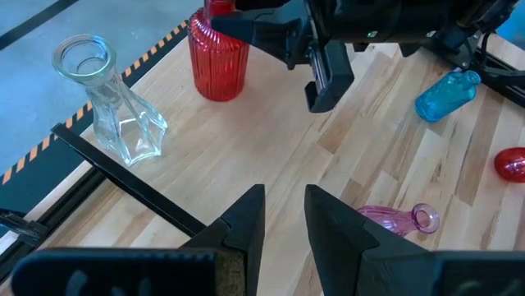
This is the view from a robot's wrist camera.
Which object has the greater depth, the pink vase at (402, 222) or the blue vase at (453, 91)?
The blue vase, by depth.
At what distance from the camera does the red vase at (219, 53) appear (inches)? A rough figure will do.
The depth is 10 in.
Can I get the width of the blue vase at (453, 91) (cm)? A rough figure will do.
Just about 6 cm.
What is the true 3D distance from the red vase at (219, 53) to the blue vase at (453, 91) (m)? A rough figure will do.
0.45 m
